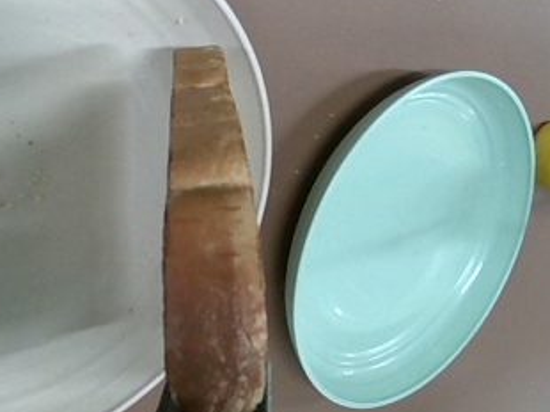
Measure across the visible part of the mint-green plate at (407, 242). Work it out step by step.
Real span ≈ 19.6 cm
Opposite edges: (328, 396), (489, 75)
Span in pixels = √((489 − 328)² + (396 − 75)²) = 359 px
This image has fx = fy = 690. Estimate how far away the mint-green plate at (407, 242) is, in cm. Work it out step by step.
Distance from the camera = focal length × real span ÷ span in pixels = 690 × 19.6 ÷ 359 = 37.7 cm
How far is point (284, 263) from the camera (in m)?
0.35
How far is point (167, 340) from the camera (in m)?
0.12
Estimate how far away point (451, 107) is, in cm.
39.0
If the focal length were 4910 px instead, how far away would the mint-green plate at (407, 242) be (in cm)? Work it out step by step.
Distance from the camera = focal length × real span ÷ span in pixels = 4910 × 19.6 ÷ 359 = 268.1 cm
